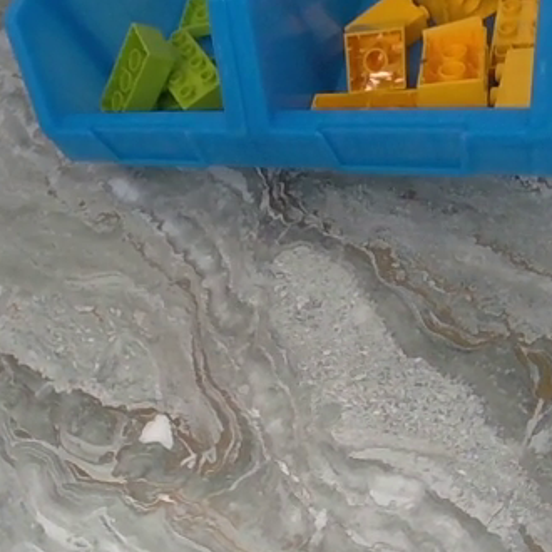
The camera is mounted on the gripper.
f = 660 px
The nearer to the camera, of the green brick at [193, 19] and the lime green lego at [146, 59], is the lime green lego.
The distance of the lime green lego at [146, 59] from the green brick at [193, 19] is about 8.7 cm.
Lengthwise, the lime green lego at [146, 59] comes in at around 5.2 cm.
